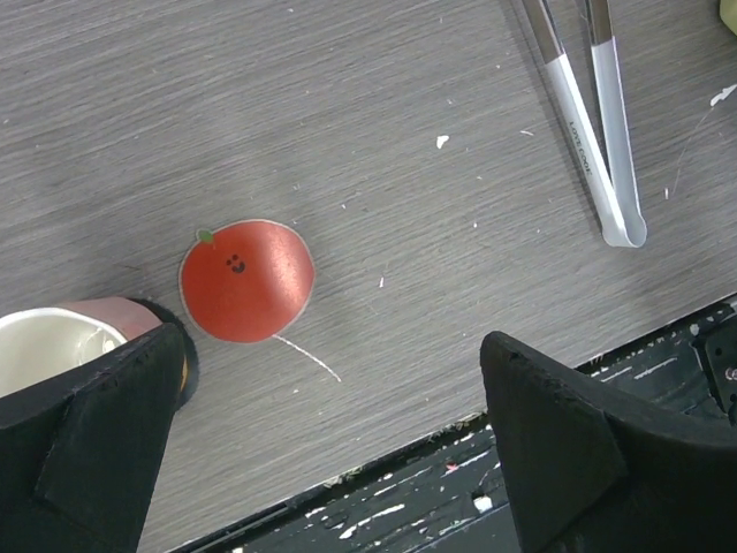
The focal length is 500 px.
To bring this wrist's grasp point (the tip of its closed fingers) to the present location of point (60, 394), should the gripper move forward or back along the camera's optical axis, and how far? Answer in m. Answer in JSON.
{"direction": "back", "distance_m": 0.062}

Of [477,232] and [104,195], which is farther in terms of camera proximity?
[477,232]

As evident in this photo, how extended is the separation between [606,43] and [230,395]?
0.361m

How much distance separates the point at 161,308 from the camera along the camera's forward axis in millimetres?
311

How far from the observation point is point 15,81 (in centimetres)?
28.4

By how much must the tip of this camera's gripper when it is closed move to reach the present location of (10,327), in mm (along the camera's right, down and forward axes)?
(-133, 2, 42)

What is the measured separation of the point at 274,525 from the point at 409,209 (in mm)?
236

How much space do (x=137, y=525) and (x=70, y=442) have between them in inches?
1.62

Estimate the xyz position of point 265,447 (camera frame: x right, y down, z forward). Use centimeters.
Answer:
(-7.0, 11.6, 33.1)

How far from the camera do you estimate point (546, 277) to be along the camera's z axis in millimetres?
374

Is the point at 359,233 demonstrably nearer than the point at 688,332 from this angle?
Yes

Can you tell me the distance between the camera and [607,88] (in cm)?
36.7

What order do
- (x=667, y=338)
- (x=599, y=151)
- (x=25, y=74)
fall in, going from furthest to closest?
(x=667, y=338), (x=599, y=151), (x=25, y=74)

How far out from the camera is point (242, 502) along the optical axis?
1.081ft

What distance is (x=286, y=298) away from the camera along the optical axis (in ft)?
1.078

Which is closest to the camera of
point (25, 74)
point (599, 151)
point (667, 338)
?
point (25, 74)

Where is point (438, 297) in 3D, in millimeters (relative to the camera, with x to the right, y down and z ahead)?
(48, 15, 355)

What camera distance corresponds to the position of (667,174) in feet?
1.290

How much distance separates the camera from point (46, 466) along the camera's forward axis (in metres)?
0.076

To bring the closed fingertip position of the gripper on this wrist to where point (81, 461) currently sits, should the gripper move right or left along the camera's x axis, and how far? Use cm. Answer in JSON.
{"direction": "left", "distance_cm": 4.0}

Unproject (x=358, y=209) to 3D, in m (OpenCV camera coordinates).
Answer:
(-0.007, -0.045, 0.338)

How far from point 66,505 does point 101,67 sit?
294 millimetres

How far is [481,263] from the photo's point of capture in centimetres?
36.1

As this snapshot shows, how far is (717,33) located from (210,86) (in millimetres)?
383

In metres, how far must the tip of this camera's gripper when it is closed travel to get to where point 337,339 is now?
0.192

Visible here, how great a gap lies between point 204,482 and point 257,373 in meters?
0.080

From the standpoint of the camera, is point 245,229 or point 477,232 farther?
point 477,232
